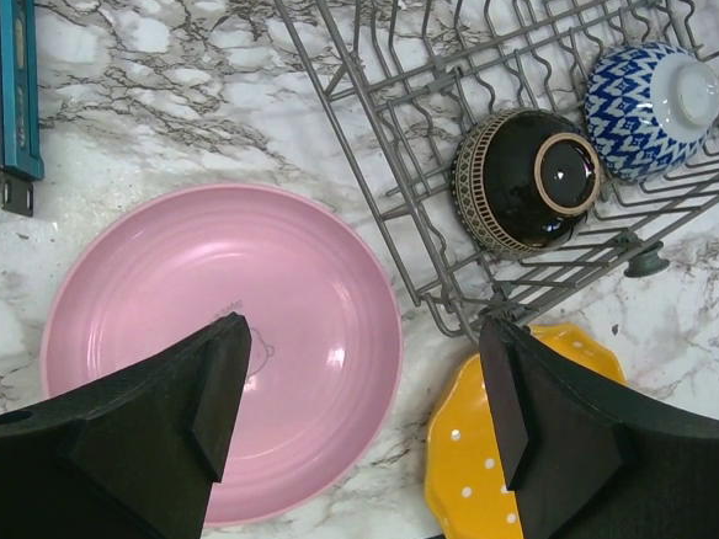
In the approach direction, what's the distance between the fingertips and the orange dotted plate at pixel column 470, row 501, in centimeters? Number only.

1.7

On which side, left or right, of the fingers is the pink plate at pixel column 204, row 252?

left

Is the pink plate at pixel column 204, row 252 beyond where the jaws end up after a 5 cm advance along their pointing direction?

yes

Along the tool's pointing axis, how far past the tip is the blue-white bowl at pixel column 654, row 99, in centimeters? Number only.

24.6

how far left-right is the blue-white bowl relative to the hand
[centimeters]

20.8 to the right

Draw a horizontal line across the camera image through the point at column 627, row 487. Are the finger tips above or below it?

above

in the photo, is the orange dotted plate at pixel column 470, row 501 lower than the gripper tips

yes

